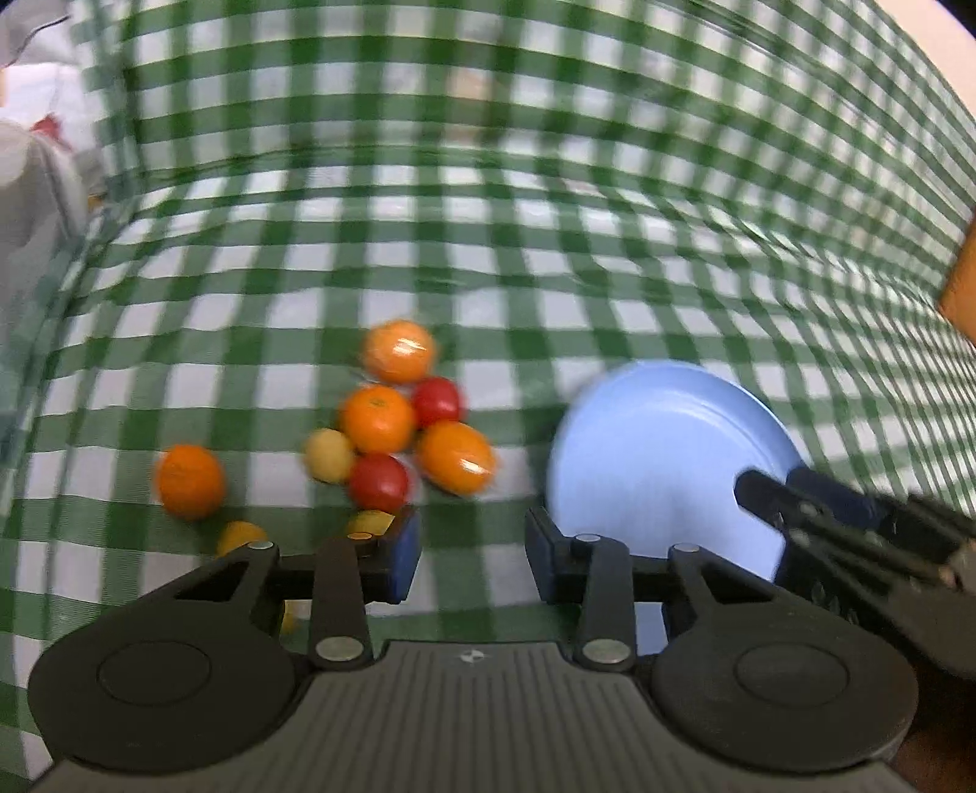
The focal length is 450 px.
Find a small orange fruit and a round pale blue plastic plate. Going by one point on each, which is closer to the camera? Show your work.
Small orange fruit: at (377, 419), depth ~ 22.7 cm
Round pale blue plastic plate: at (652, 450), depth ~ 26.3 cm
Compare the depths: 22.7 < 26.3
Closer: small orange fruit
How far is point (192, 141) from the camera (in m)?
0.315
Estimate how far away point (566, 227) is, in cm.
36.9
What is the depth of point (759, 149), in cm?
39.5
